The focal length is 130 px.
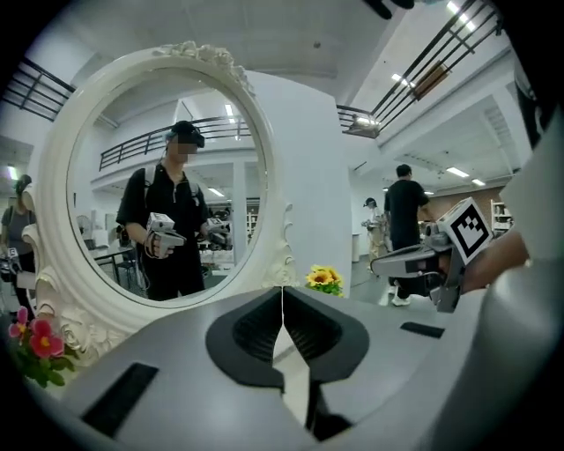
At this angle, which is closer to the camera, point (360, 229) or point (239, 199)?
point (239, 199)

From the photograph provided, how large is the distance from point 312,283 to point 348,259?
399 mm

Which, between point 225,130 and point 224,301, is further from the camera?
point 225,130

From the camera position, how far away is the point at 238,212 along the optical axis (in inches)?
100.98

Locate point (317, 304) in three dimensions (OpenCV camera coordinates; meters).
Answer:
(0.023, 0.051, 0.074)

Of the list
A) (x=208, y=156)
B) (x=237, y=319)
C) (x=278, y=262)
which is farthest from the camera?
(x=208, y=156)

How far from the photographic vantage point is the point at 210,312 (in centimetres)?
6.3

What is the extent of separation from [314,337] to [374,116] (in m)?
4.148

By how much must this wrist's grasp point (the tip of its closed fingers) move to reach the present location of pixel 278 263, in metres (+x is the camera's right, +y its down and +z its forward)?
(-0.014, 0.069, 0.281)

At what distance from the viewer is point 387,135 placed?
2.031 metres

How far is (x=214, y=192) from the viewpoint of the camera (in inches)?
110.51

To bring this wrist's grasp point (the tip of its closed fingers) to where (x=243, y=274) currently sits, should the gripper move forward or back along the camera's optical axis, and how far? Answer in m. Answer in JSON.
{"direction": "forward", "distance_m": 0.194}

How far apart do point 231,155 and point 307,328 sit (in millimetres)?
3038

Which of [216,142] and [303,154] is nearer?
[303,154]

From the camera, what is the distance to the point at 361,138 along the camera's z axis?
2.347m

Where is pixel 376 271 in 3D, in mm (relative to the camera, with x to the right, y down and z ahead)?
(153, 78, 179)

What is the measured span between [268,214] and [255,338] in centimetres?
31.8

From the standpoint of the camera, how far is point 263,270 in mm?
332

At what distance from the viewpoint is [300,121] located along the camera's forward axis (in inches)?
26.91

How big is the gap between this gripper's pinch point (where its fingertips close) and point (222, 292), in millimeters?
229

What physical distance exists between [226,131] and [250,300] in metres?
3.524

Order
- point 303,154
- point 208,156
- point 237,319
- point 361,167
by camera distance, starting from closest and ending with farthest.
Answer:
point 237,319
point 303,154
point 208,156
point 361,167

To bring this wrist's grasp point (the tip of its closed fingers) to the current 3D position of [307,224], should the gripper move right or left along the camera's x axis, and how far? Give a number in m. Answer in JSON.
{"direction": "right", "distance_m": 0.127}

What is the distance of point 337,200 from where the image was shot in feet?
2.322

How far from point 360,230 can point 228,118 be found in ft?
14.634

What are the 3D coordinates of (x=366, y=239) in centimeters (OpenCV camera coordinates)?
(236.0, 44.3, 330.8)

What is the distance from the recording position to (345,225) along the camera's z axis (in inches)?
28.17
